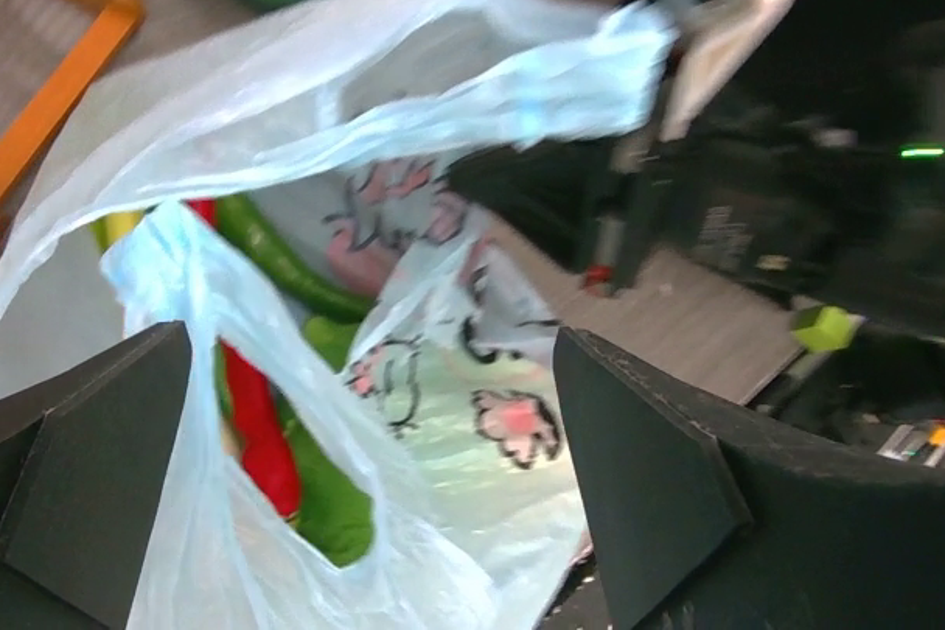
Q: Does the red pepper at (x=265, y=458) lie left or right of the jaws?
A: Left
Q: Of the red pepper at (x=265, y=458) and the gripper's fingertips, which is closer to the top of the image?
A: The gripper's fingertips
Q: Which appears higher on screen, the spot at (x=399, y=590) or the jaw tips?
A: The jaw tips
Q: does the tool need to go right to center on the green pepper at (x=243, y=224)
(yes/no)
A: No
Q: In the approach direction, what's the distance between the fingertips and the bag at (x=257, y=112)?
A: 78mm
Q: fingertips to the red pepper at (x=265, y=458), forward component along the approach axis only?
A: 56mm
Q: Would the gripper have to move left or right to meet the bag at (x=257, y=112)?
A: Left
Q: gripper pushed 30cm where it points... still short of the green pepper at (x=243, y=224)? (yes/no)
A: No
